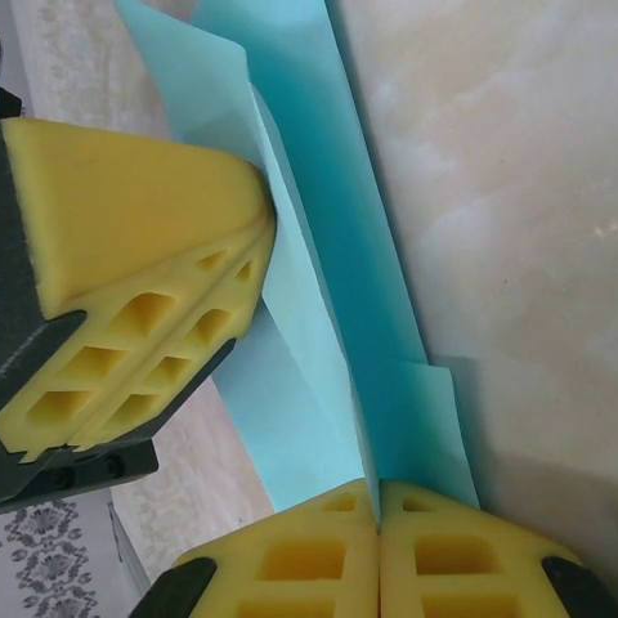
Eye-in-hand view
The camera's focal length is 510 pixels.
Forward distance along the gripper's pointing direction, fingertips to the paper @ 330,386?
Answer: 1.5 centimetres from the fingertips.
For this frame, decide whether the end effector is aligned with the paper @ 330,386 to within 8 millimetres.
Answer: no
